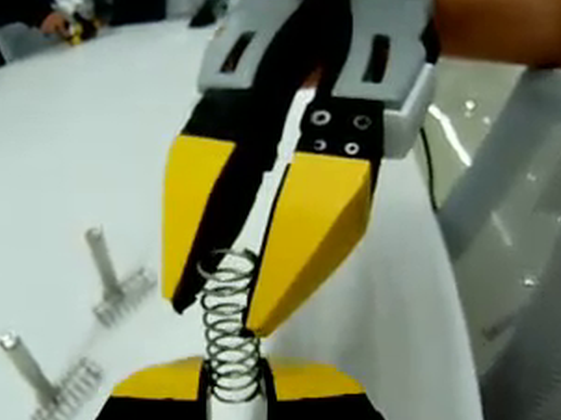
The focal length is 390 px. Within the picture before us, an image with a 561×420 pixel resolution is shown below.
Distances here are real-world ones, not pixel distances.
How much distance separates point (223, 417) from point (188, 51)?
948 millimetres

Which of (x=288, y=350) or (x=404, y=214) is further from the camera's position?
(x=404, y=214)

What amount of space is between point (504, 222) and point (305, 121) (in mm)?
252

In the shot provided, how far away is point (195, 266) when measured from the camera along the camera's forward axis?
9.8 centimetres

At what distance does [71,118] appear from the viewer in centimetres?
55.0

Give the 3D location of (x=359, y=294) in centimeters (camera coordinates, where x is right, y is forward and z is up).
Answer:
(5.5, 26.5, -5.8)

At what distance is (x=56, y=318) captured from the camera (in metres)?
0.232

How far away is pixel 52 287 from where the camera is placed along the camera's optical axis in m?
0.257

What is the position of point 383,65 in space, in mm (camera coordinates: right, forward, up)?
(34, 118, 45)

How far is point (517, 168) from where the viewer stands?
276 millimetres

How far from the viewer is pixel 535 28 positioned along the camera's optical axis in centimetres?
21.5

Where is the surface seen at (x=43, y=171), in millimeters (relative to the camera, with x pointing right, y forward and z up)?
(-277, 402, 41)

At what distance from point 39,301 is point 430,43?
0.935 ft

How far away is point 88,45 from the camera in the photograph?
116.3 centimetres

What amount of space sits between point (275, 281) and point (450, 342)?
190 mm

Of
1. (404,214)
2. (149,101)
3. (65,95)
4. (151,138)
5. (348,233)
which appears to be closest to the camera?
(348,233)

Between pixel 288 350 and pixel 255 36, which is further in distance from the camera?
pixel 288 350

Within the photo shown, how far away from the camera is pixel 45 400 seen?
176 millimetres

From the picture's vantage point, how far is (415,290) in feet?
0.873

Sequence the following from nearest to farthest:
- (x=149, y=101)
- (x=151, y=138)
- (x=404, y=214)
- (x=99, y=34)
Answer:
1. (x=404, y=214)
2. (x=151, y=138)
3. (x=149, y=101)
4. (x=99, y=34)

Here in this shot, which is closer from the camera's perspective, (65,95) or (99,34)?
(65,95)

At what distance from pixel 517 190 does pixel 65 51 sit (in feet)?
4.360

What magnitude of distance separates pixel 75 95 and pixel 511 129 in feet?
2.336
